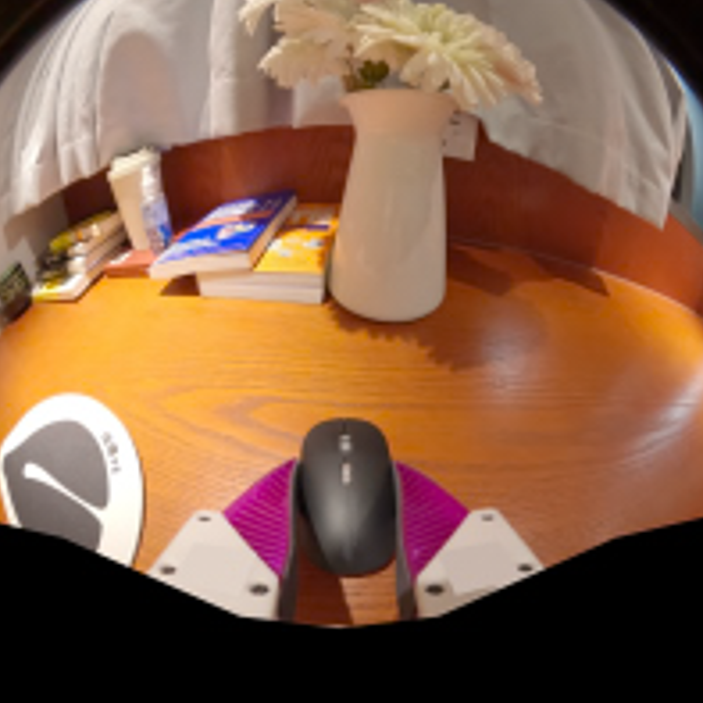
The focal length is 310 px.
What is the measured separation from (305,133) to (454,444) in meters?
0.450

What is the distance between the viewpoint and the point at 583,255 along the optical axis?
17.46 inches

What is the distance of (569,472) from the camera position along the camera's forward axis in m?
0.190

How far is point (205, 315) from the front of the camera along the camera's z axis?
0.317 metres

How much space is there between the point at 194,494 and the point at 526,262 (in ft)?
1.728

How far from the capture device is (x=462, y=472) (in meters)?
0.200

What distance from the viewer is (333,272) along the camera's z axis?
0.317m

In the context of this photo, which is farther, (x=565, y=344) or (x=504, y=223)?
(x=504, y=223)

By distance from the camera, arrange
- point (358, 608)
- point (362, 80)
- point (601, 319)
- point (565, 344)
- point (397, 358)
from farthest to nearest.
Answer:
1. point (601, 319)
2. point (565, 344)
3. point (397, 358)
4. point (362, 80)
5. point (358, 608)

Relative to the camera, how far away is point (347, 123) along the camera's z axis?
0.971 ft

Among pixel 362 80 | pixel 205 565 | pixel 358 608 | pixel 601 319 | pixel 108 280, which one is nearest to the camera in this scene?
pixel 205 565

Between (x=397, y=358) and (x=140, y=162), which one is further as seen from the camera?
(x=140, y=162)

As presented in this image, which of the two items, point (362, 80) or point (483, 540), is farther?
point (362, 80)

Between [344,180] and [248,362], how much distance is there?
1.078 ft

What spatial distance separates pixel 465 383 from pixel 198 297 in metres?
0.310

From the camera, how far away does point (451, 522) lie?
0.314ft

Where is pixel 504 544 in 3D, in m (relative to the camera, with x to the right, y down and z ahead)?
(0.050, 0.062, 0.076)

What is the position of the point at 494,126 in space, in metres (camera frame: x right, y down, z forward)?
(0.192, -0.293, 0.295)

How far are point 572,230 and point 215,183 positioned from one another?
2.061 ft

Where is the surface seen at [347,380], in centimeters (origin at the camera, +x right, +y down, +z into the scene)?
(-0.3, 2.4, 25.9)

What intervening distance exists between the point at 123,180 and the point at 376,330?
0.415 m

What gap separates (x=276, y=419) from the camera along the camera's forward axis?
0.230m

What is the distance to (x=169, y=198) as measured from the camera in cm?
44.9
